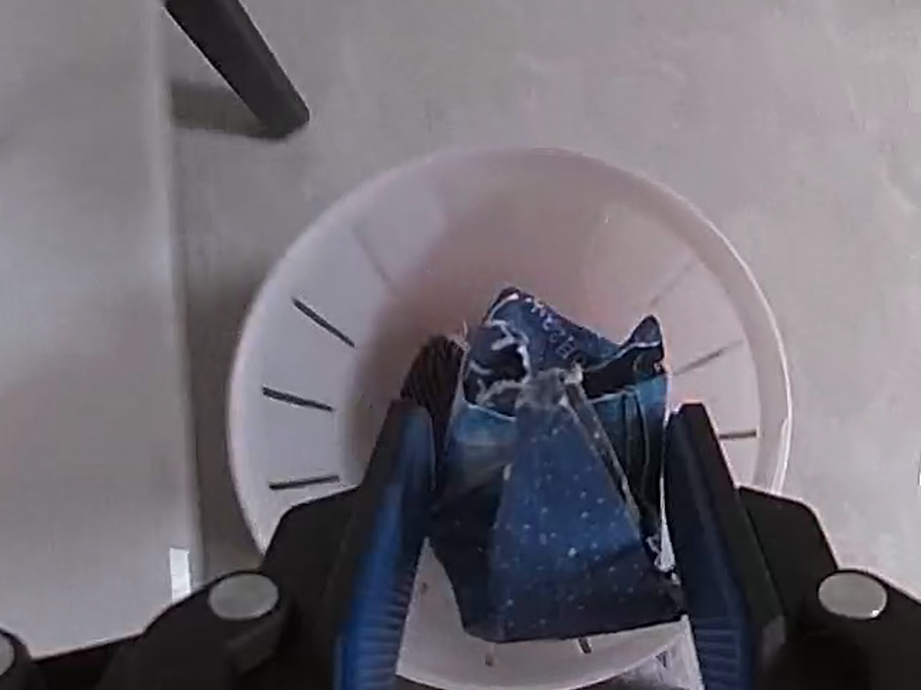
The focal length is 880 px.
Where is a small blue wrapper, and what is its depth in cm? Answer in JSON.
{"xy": [547, 518], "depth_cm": 10.4}
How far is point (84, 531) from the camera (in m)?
0.145
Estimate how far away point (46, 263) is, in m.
0.157
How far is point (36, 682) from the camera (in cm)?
6.4
